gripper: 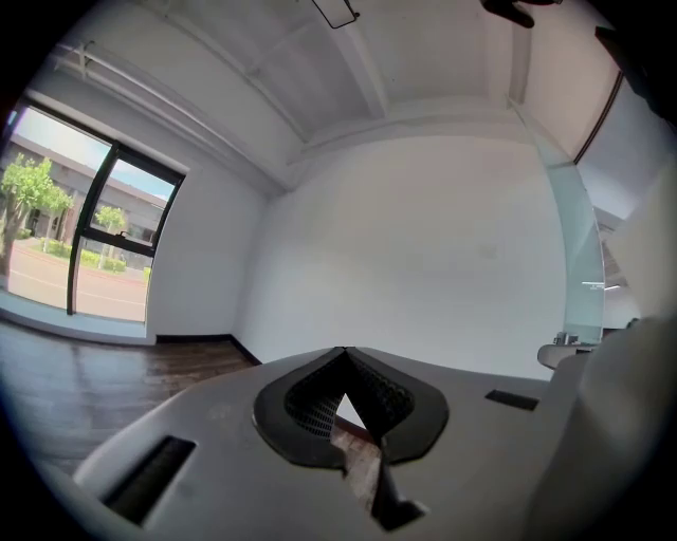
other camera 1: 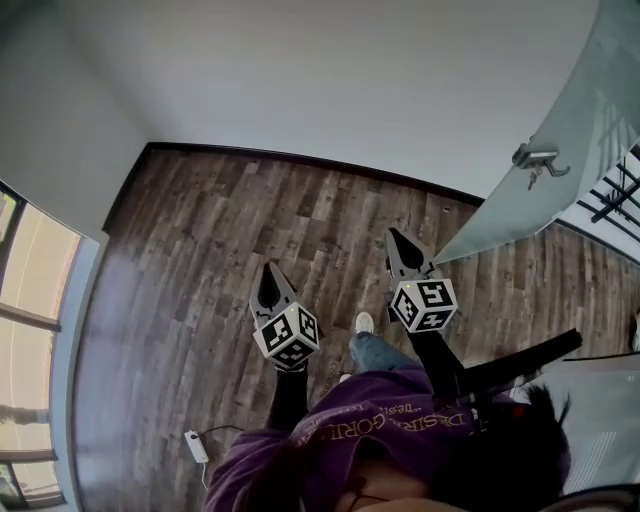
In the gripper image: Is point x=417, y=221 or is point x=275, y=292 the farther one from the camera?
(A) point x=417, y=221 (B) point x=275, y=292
B
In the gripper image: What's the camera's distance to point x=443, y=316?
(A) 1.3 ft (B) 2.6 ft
B
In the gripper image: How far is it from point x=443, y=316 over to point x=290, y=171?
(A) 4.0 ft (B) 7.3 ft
B
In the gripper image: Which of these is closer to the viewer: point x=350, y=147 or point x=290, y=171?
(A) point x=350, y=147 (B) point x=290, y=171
A
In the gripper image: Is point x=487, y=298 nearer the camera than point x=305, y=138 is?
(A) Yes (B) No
A
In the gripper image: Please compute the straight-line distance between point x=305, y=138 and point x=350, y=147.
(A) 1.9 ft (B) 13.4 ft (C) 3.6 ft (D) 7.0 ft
C
